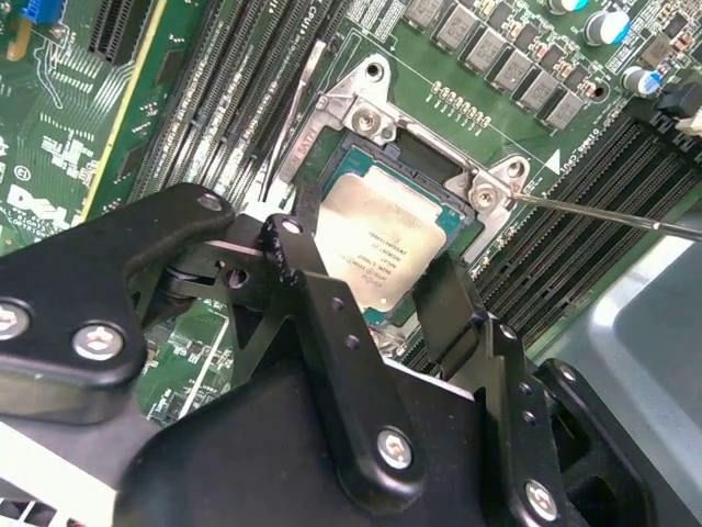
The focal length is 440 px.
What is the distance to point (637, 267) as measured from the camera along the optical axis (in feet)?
0.537

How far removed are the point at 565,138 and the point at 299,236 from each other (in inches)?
3.76

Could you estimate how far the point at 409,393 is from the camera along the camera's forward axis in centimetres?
8.3

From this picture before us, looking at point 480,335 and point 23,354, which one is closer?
point 23,354

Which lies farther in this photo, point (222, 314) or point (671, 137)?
point (222, 314)

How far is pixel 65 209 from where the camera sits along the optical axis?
0.496ft

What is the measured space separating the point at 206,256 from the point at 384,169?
6.6 cm

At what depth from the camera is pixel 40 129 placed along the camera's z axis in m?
0.138

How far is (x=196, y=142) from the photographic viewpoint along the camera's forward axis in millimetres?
138

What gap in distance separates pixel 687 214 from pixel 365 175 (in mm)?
116

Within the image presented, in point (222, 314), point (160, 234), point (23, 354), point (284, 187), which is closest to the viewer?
point (23, 354)

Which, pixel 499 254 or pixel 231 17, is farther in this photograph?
pixel 499 254

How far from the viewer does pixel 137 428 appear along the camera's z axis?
60 millimetres

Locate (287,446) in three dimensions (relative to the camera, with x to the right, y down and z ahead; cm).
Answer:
(-0.9, 2.6, 6.1)

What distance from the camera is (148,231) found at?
85 mm

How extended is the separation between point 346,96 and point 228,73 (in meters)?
0.036

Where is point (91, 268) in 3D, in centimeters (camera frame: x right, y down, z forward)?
(-4.2, 0.1, 7.0)

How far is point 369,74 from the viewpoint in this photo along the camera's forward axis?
132 mm

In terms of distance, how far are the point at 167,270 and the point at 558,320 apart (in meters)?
0.149

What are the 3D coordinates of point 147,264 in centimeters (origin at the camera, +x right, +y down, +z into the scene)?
(-3.7, 0.1, 8.0)

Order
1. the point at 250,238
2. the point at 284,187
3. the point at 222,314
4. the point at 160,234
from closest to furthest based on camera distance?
the point at 160,234 < the point at 250,238 < the point at 284,187 < the point at 222,314

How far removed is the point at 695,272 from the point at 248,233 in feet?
0.491

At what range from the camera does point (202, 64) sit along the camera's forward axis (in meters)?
0.127
